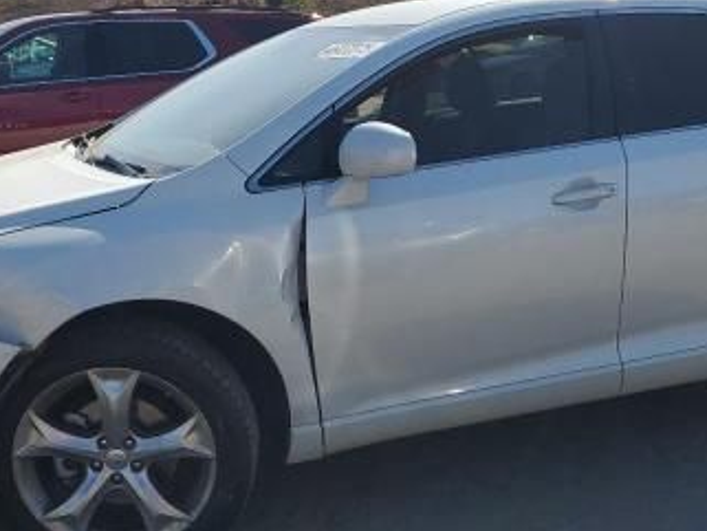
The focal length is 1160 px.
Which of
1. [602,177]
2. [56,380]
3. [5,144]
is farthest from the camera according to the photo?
[5,144]

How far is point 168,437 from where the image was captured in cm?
351

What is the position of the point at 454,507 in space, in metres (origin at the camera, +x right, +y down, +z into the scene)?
(0.36, 0.85, 4.02)

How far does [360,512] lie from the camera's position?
4021mm

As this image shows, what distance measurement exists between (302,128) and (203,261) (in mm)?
571

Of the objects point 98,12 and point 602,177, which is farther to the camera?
point 98,12

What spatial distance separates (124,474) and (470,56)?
6.04 feet

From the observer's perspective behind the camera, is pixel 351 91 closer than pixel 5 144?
Yes

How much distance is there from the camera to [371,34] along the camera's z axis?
4216 millimetres

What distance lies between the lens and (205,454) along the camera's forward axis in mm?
3534

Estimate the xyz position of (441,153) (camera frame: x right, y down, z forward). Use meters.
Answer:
(0.30, -0.37, 3.91)

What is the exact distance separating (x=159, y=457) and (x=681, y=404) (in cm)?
250

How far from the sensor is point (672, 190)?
4100 millimetres

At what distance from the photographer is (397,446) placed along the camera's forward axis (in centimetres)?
461

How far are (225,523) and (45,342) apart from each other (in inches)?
31.2

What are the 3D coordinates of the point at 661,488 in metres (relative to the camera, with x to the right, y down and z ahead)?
(1.13, 0.81, 4.13)

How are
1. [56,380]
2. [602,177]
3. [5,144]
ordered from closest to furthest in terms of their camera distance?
[56,380], [602,177], [5,144]

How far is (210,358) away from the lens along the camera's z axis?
3.55 m

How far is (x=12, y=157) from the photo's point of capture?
4816mm

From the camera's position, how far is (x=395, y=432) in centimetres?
385

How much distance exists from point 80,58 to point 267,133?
6199 millimetres

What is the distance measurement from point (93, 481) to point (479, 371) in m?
1.32
